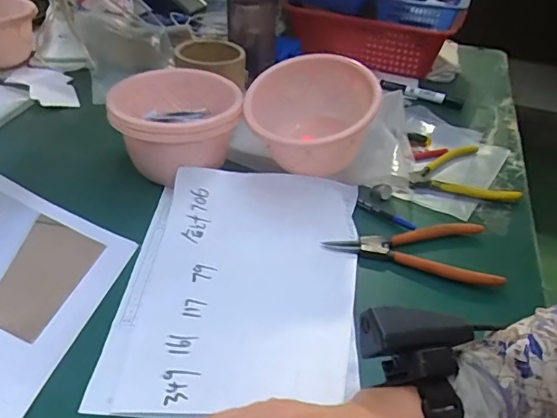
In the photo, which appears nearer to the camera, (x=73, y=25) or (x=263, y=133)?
(x=263, y=133)

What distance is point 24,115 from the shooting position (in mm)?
729

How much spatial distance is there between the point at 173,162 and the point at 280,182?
124mm

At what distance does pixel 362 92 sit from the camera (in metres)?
0.610

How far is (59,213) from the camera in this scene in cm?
51.0

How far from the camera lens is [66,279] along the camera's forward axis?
1.501 ft

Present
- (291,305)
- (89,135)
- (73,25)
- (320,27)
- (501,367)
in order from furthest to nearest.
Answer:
(320,27) → (73,25) → (89,135) → (291,305) → (501,367)

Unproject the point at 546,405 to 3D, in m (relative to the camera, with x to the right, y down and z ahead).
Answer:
(0.176, 0.129, 0.333)

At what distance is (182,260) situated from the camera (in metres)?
0.506

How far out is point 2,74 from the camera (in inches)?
33.24

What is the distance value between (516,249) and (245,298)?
0.993ft

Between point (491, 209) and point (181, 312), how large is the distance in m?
0.389

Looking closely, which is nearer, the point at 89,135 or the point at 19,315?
the point at 19,315

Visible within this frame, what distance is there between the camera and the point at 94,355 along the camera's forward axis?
41.2cm

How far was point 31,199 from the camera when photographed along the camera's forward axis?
0.503m

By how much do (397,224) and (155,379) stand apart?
309 millimetres

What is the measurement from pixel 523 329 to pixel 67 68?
0.795 m

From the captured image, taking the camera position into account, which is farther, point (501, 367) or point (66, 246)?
point (66, 246)

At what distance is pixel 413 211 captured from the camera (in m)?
0.595

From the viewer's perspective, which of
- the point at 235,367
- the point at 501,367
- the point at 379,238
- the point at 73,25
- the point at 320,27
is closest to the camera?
the point at 501,367

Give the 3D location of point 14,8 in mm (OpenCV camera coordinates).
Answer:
(-449, -341, 860)

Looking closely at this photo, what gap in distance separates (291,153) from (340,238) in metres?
0.106

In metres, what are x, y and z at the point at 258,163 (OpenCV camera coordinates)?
(-0.026, -0.060, 0.658)
